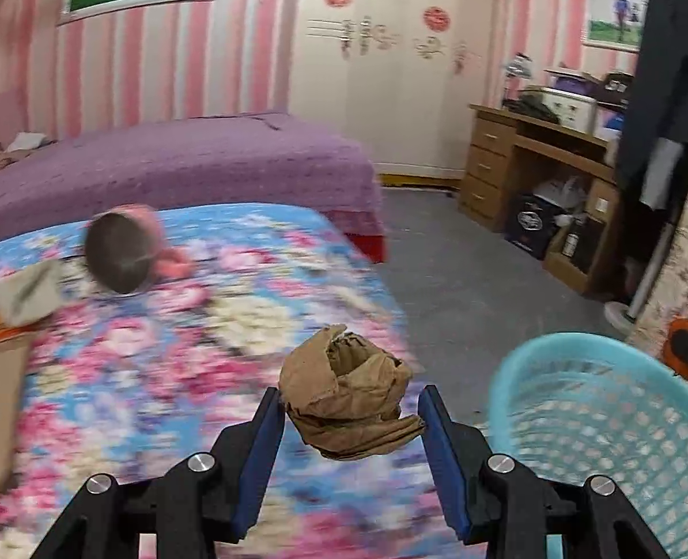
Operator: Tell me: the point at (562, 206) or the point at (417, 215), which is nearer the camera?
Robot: point at (562, 206)
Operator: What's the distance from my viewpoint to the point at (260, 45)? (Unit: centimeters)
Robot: 233
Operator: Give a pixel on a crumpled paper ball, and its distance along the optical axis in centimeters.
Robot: (346, 399), 10 cm
